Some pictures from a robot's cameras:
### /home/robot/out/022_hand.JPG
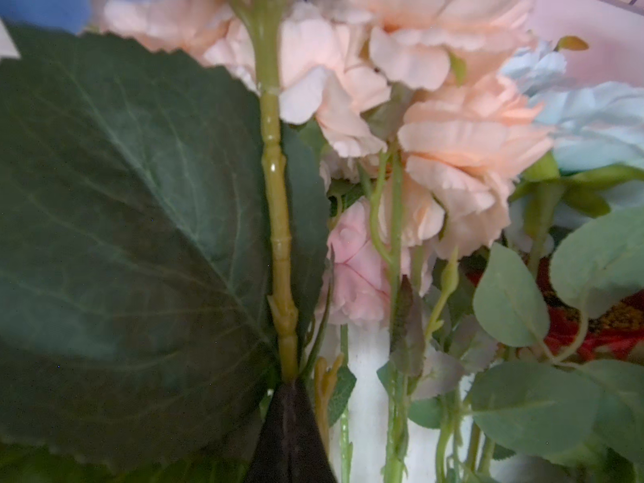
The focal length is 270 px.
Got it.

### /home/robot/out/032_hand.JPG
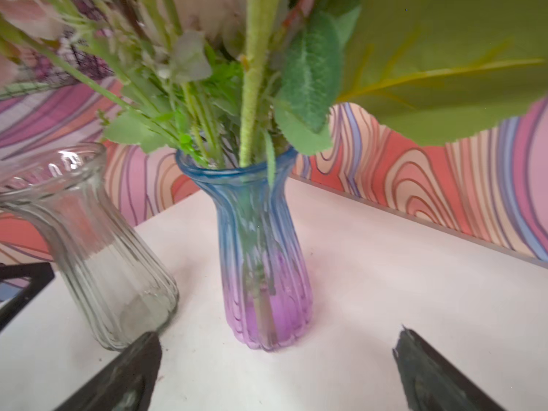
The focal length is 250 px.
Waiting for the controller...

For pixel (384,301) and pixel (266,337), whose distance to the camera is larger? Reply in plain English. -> When pixel (384,301) and pixel (266,337) are compared by camera distance, the farther is pixel (384,301).
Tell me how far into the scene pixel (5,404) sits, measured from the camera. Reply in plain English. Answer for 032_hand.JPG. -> Pixel (5,404) appears at a camera distance of 27.6 centimetres.
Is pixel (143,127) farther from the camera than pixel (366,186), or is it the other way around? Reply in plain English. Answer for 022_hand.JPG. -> Depth comparison of pixel (143,127) and pixel (366,186): the farther is pixel (366,186).
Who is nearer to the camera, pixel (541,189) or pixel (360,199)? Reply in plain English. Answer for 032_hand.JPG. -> Between pixel (541,189) and pixel (360,199), the one more in the foreground is pixel (541,189).
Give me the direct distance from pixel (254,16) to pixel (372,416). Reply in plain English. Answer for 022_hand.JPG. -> From pixel (254,16) to pixel (372,416) it is 17.5 centimetres.
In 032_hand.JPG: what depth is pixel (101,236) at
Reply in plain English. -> Pixel (101,236) has a depth from the camera of 25.5 centimetres.
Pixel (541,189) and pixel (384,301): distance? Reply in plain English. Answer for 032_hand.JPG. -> Going straight from pixel (541,189) to pixel (384,301) covers 25.7 centimetres.
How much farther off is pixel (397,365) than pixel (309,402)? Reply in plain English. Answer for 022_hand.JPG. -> The distance from the camera to pixel (397,365) exceeds that to pixel (309,402) by 3.9 centimetres.
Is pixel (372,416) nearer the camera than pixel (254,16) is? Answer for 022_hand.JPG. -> No
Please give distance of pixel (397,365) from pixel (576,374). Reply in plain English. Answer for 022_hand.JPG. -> The actual distance between pixel (397,365) and pixel (576,374) is close to 6.7 centimetres.
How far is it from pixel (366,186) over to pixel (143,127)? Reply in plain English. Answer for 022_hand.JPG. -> The direct distance between pixel (366,186) and pixel (143,127) works out to 8.3 centimetres.
